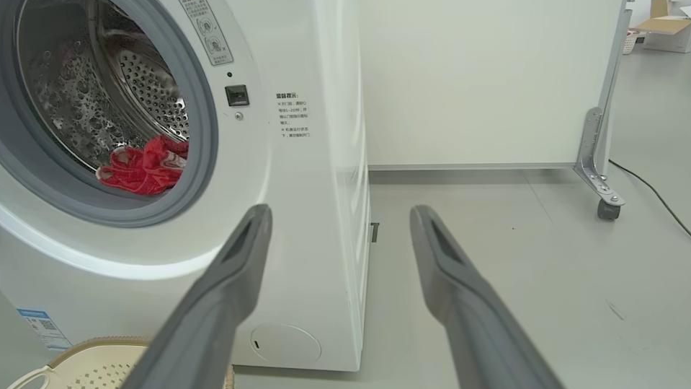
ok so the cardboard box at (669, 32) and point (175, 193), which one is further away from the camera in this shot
The more distant is the cardboard box at (669, 32).
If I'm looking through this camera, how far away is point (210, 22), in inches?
I'd say 12.0 in.
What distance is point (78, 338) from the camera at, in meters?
Its depth is about 0.559 m.
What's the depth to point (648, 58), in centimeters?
Its depth is about 202.7 cm.
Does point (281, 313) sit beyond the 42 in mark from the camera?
No.
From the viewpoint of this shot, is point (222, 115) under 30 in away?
Yes.
